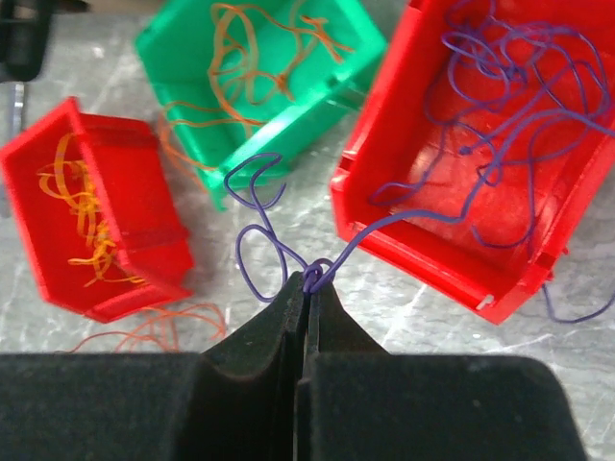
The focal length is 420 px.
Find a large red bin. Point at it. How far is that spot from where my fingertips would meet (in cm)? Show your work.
Where the fingertips would meet: at (310, 281), depth ≈ 14.9 cm
Large red bin: at (113, 144), depth ≈ 33.8 cm
Forward = object depth − fingertip depth = 33.8 − 14.9 = 18.9 cm
Right of the fingertips ≈ -16.8 cm
Down from the fingertips ≈ -8.7 cm
Straight-line distance = √(forward² + right² + down²) = √(18.9² + (-16.8)² + (-8.7)²) = 26.7 cm
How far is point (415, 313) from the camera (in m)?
0.31
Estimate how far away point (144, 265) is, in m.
0.33
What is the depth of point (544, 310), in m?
0.27
